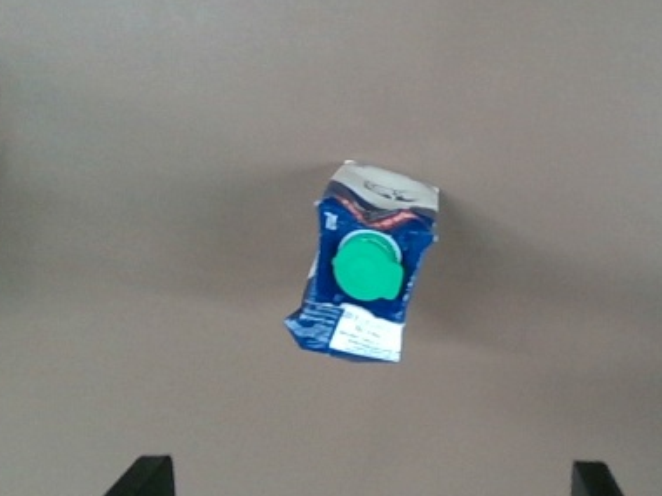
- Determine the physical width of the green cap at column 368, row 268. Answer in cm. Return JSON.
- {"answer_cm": 3.5}
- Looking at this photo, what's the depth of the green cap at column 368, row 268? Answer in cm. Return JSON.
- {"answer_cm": 33.1}
